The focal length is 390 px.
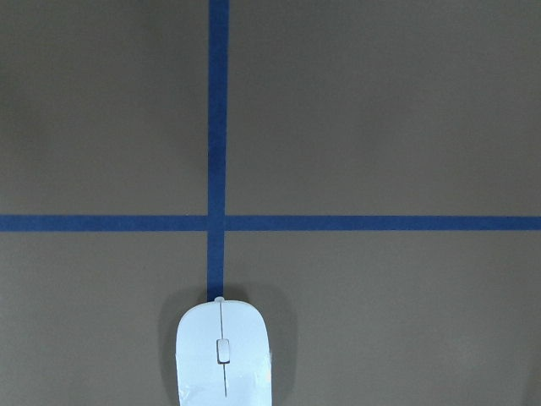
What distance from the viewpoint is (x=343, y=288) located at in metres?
0.255

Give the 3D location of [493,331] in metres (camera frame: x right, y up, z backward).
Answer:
(0.161, -0.092, -0.282)

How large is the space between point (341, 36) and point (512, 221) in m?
0.165

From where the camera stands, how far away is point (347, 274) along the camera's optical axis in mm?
252

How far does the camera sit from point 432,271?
0.853 ft

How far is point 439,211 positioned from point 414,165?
0.120 ft

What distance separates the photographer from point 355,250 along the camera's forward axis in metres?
0.248

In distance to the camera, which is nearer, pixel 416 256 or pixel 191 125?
pixel 191 125

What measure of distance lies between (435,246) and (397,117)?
0.292 ft

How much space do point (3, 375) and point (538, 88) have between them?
369mm

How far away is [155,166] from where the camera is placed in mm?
216

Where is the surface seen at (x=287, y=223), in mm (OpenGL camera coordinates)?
(10, -11, -236)

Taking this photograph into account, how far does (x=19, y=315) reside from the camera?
23.1cm

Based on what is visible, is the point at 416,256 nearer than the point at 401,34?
No

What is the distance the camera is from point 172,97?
206 mm

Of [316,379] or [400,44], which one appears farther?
[316,379]

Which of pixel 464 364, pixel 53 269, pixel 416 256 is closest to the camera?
pixel 53 269

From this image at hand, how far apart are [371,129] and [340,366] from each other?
0.163 metres

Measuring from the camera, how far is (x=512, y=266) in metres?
0.267

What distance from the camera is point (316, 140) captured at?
22.4 cm

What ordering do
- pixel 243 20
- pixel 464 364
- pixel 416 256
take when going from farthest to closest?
pixel 464 364, pixel 416 256, pixel 243 20

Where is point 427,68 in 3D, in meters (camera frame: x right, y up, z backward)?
(0.088, 0.076, -0.219)

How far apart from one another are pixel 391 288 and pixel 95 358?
0.640 ft
